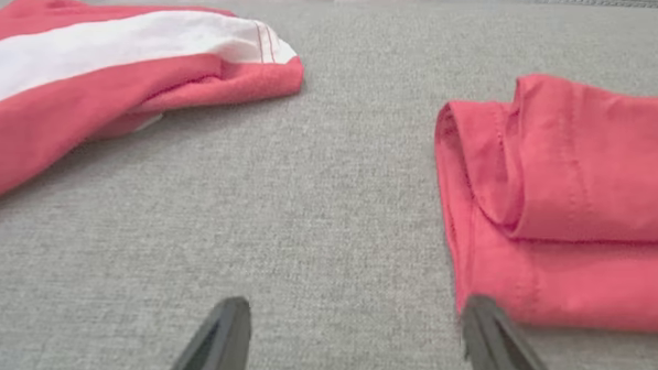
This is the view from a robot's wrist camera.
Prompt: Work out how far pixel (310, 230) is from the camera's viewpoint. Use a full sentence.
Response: Pixel (310, 230) sits 0.168 metres from the camera.

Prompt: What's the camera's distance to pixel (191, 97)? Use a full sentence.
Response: The range from the camera to pixel (191, 97) is 0.215 metres.

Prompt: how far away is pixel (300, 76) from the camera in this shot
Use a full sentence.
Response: In camera coordinates, pixel (300, 76) has a depth of 0.243 metres.

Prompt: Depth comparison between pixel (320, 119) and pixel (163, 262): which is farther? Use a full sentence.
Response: Of pixel (320, 119) and pixel (163, 262), the one with the larger depth is pixel (320, 119).

